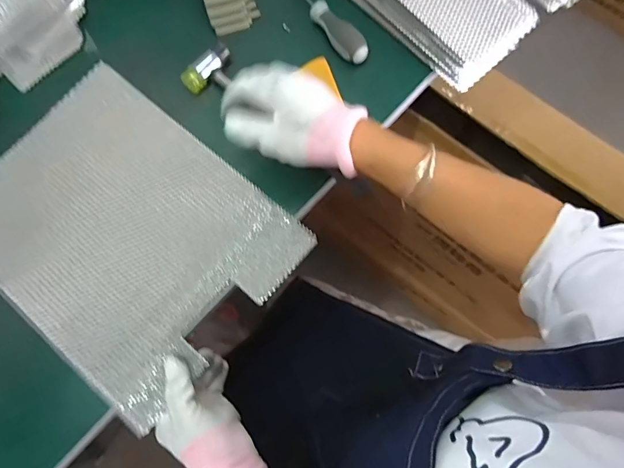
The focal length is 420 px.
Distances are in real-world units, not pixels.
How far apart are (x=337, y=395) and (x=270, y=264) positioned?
0.862 ft

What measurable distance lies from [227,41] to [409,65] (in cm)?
21.7

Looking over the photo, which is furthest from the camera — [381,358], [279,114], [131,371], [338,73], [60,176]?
[381,358]

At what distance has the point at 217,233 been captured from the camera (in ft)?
1.44

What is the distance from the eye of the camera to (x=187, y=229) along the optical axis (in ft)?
1.45

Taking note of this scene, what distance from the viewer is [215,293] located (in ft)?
1.39

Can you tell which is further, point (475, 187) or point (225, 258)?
point (225, 258)

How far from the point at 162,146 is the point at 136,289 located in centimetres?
15.9

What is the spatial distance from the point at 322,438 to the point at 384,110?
42.3 cm

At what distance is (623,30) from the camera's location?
1.35 metres

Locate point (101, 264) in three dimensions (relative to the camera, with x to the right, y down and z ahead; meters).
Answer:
(-0.218, 0.032, 0.426)

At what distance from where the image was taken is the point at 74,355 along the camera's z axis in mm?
400

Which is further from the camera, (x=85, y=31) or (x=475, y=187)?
(x=85, y=31)

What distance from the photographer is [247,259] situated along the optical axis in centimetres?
43.1

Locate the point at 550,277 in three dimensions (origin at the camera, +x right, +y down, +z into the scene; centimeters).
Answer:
(18.3, 3.4, 33.0)

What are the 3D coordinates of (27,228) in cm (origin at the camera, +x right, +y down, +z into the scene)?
(-29.6, -0.5, 42.7)

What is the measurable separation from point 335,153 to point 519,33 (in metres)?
0.28

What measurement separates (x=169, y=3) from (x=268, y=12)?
0.422 ft

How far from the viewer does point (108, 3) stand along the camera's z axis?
51.9cm

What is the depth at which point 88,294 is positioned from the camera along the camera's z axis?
0.42m

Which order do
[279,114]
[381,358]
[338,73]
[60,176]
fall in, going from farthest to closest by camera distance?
[381,358], [338,73], [60,176], [279,114]

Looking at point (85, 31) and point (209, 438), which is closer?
point (209, 438)

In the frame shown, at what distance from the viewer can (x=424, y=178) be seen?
1.154 feet
